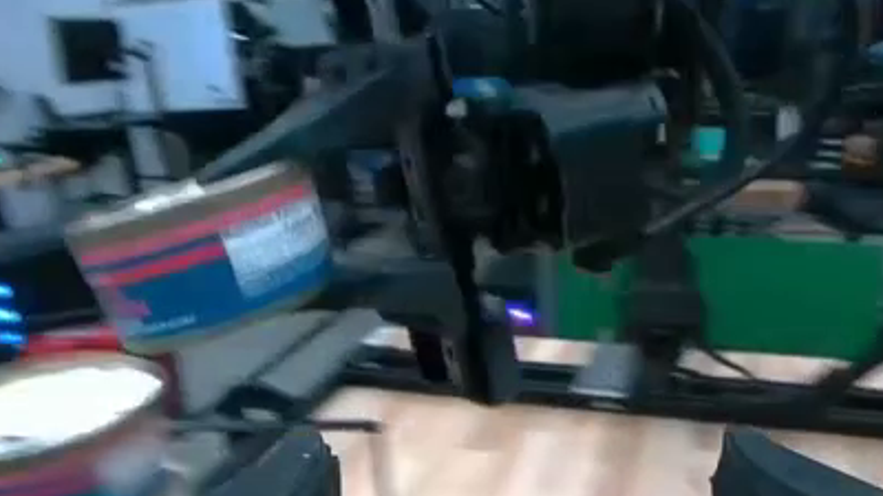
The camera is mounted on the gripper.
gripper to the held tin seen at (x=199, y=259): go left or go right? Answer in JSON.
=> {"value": "left"}
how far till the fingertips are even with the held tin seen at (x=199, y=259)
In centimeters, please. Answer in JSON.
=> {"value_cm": 12}
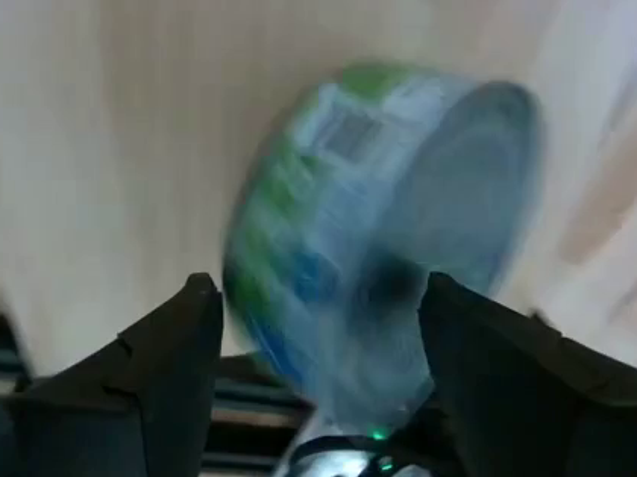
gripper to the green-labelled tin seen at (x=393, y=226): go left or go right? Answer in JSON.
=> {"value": "right"}
